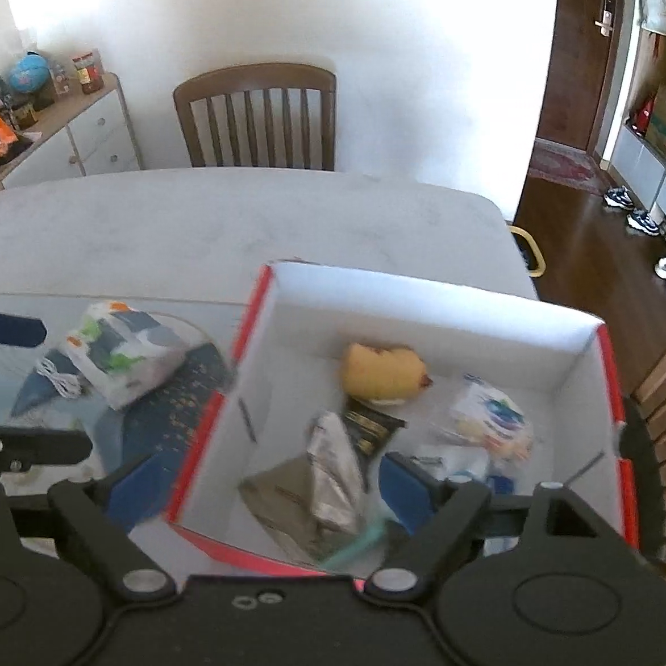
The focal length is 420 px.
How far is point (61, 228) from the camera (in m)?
0.593
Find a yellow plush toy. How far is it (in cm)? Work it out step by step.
Position in the image: (370, 373)
Opposite edges: (384, 400), (389, 349)
Size in the image = √((389 − 384)² + (400 − 349)²) = 51 px
True size ≈ 4.1 cm
Distance = focal length × true size / size in the image = 420 × 4.1 / 51 = 33.8 cm
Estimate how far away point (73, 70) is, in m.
1.044
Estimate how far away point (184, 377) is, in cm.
39.9
